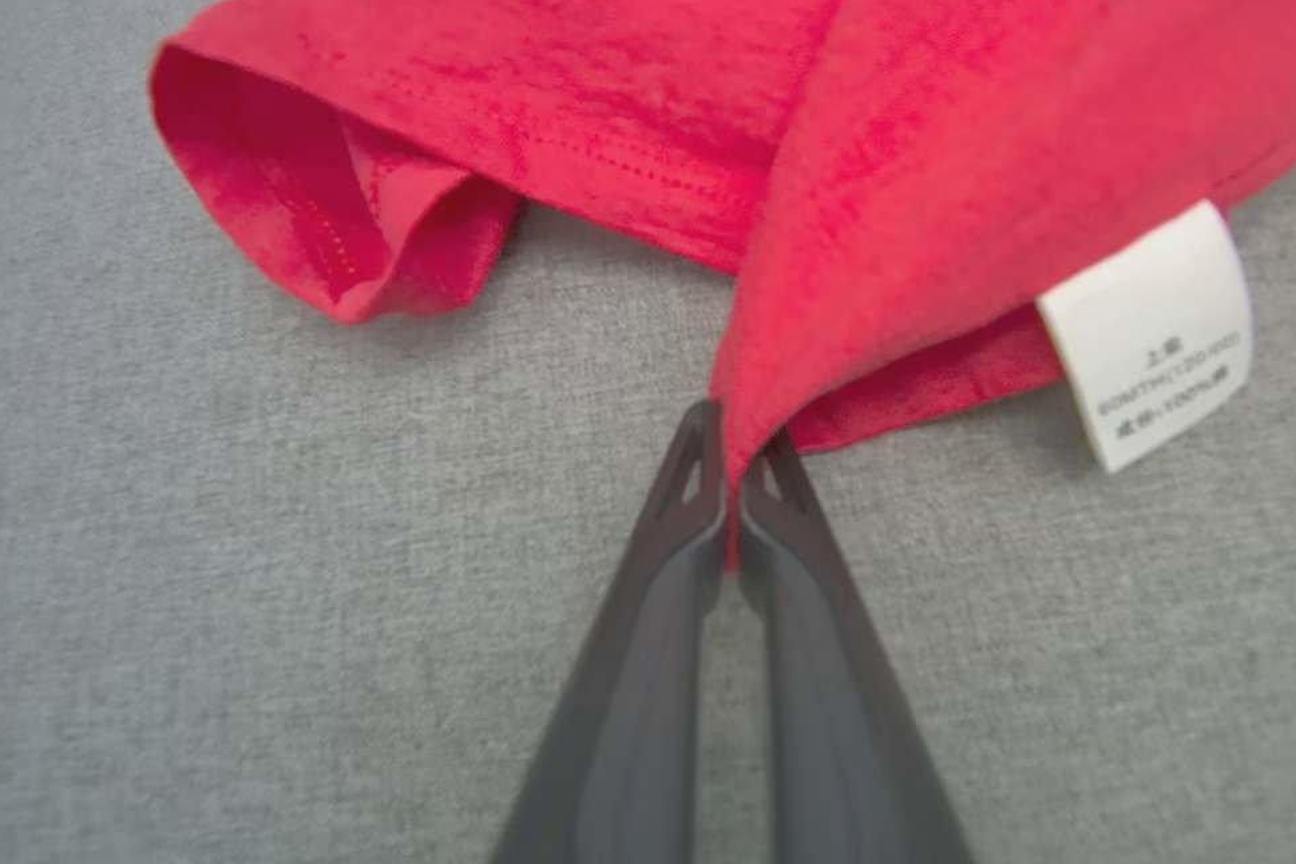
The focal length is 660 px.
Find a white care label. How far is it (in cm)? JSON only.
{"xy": [1149, 337], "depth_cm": 9.0}
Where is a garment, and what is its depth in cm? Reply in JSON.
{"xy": [861, 125], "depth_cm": 9.5}
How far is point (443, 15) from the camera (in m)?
0.114
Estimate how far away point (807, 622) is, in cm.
6.7
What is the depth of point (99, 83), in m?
0.169
